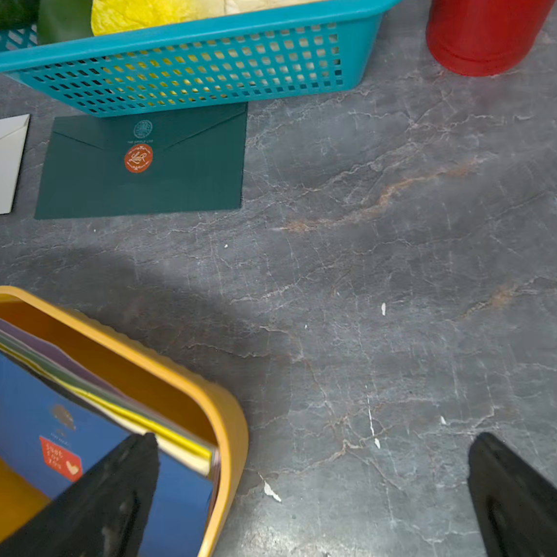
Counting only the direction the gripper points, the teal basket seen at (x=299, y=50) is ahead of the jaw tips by 22 centimeters.
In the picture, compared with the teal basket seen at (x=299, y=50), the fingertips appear lower.
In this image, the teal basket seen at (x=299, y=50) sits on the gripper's left.
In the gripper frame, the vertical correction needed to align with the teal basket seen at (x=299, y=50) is 11 centimeters up.
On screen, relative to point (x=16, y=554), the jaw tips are higher.
